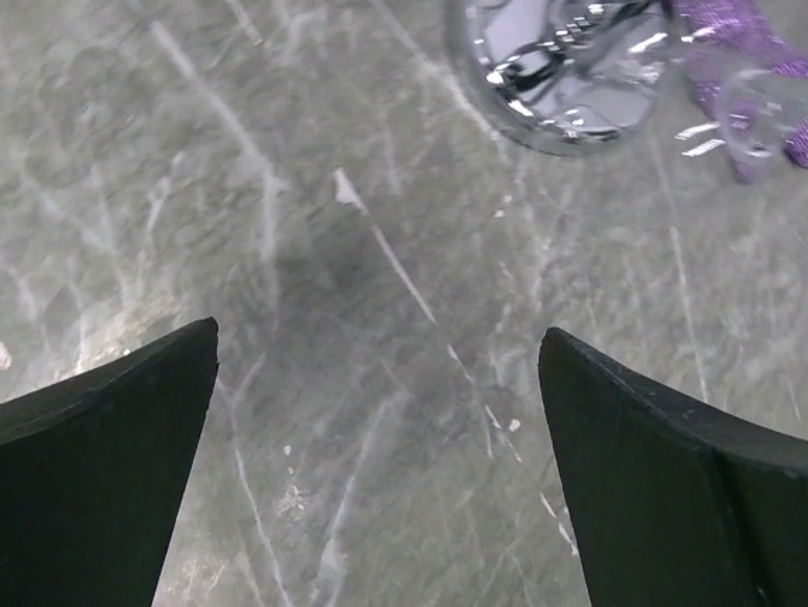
For alignment with the purple glittery tube, what lateral step should the arm take? [m] Tell me briefly.

Roughly 0.211m right for the purple glittery tube.

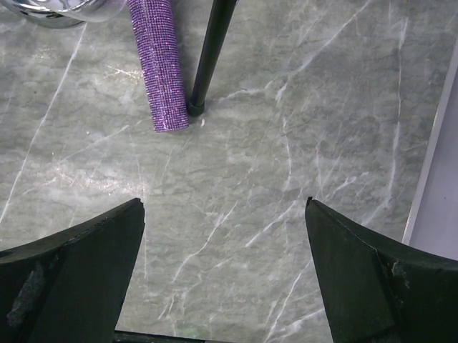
For alignment with the purple glittery tube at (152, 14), what lateral step should the arm take? [m] Tell me briefly.

Roughly 0.073m left for the purple glittery tube.

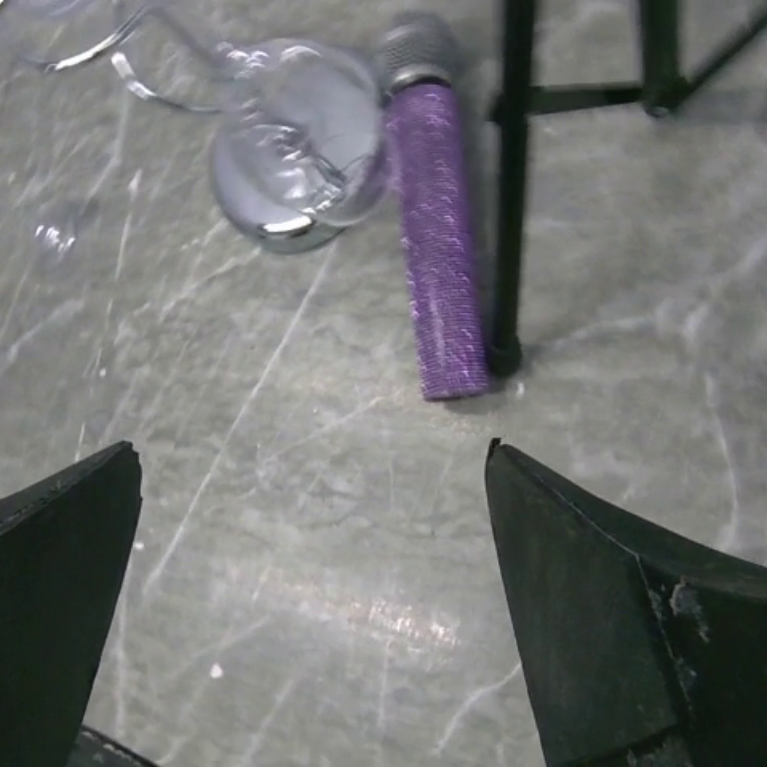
For alignment with the purple glitter microphone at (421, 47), what lateral step should the arm take? [m] Tell me briefly.

Roughly 0.053m right for the purple glitter microphone.

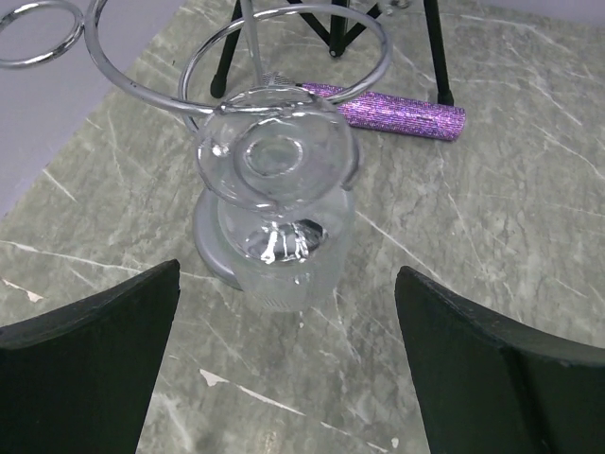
For alignment with the purple glittery tube, what lateral step should the arm take? [m] Tell me briefly.

Roughly 0.082m right for the purple glittery tube.

